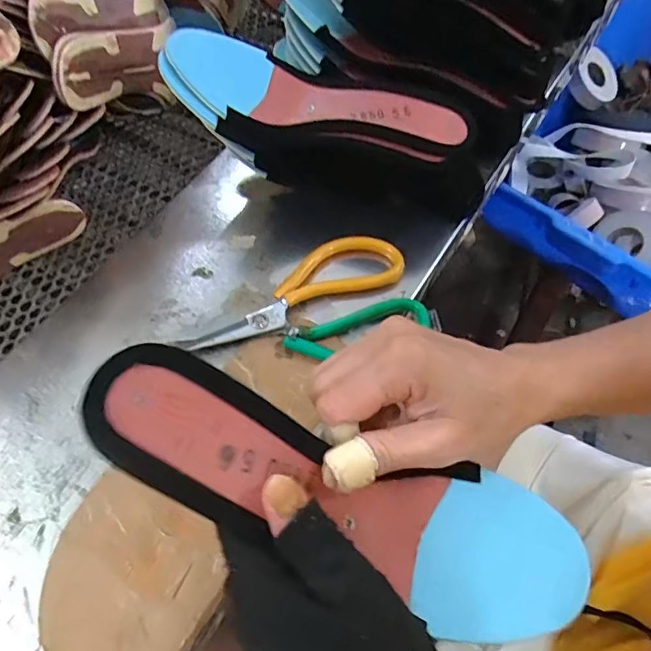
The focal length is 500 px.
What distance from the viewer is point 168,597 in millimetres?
290

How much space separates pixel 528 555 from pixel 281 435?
12.7 cm

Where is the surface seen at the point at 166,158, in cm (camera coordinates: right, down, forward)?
(-16.1, -16.9, 50.6)

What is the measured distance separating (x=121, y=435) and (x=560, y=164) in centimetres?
72.0

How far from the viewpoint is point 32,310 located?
1.384 ft

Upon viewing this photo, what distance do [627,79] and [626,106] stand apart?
2.34 inches

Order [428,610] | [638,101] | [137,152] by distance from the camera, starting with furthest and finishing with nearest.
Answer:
[638,101] → [137,152] → [428,610]

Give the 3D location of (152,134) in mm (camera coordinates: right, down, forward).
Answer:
(-182, -202, 525)

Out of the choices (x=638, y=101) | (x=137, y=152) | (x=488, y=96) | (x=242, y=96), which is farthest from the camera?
(x=638, y=101)

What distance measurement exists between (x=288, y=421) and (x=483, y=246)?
1112mm

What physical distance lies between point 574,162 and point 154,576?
0.704 m

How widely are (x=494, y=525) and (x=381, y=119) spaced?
0.929 feet

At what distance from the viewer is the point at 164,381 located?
0.206m

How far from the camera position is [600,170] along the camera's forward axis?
65.8 cm

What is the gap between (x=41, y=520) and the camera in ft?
1.034

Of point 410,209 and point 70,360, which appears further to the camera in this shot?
point 410,209

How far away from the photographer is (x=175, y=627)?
0.281 metres

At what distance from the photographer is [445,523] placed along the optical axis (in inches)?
9.28

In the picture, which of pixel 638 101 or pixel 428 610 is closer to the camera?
pixel 428 610

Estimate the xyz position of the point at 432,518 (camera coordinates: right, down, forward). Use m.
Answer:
(0.051, 0.092, 0.237)

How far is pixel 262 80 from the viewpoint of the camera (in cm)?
37.6

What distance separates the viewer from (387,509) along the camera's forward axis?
0.235 meters

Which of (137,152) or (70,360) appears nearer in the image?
(70,360)
